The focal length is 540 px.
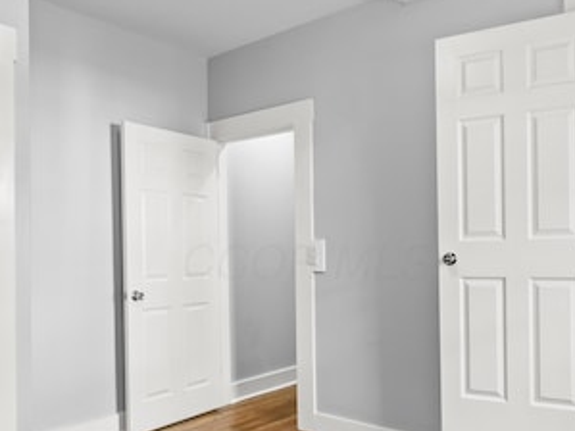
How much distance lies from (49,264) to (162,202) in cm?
82

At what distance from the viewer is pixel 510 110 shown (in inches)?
99.9

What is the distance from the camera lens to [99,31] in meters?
3.58

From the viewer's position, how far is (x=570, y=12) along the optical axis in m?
2.46

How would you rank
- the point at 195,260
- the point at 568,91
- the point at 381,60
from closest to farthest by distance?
1. the point at 568,91
2. the point at 381,60
3. the point at 195,260

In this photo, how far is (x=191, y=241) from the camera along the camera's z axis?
3854 mm

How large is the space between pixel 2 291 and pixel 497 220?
2229mm

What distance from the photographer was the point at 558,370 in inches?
91.6

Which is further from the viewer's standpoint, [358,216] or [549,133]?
[358,216]

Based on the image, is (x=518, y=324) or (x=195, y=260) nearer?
(x=518, y=324)

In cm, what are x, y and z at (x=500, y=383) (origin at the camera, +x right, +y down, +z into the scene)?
(102, 81, 249)

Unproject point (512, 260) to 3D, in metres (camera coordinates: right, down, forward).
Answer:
(1.06, 0.22, 2.49)

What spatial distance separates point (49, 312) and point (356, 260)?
185 centimetres

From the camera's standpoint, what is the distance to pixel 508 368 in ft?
8.09

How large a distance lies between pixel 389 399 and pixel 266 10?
8.10 feet

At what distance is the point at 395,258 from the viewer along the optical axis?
3.11 metres

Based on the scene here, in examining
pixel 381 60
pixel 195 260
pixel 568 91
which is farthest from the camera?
pixel 195 260

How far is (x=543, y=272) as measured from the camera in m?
2.40

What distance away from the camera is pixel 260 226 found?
462 cm

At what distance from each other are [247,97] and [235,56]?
338 mm

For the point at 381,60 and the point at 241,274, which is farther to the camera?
the point at 241,274

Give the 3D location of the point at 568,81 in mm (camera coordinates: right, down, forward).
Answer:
(1239, -578, 2397)

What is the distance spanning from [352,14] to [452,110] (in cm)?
106
